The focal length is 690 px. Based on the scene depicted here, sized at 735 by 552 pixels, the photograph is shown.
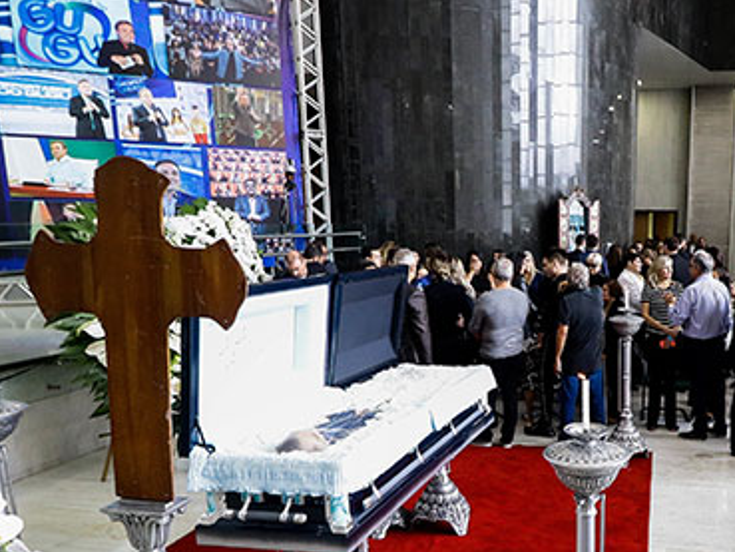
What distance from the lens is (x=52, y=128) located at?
27.5ft

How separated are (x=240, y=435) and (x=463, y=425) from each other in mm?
1262

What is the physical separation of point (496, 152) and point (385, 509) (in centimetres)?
799

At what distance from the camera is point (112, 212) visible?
4.91ft

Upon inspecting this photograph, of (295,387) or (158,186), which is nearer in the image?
(158,186)

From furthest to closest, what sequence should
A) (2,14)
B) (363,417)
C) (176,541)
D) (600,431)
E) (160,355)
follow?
(2,14) > (176,541) > (363,417) > (600,431) > (160,355)

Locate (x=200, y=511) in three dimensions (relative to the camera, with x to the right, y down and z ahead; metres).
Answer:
(-1.15, 1.62, 4.87)

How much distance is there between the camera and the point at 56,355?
17.4 feet

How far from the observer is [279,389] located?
3.14 meters

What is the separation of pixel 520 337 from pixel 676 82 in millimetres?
13296

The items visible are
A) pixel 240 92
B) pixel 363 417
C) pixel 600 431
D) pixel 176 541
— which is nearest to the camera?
pixel 600 431

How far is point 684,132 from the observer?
17064 millimetres

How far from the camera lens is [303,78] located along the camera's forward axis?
10.1 metres

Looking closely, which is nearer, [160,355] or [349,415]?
[160,355]

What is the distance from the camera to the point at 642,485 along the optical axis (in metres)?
4.93

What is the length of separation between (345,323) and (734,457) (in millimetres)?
3837

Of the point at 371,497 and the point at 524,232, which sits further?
the point at 524,232

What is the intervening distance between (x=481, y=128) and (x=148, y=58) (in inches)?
183

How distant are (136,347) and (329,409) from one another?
6.10ft

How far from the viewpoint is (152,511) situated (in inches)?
60.6

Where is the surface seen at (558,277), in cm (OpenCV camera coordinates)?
(175, 2, 617)

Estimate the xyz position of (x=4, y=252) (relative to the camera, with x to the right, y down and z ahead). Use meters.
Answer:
(-3.17, -0.22, 6.18)

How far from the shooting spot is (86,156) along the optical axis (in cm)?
859
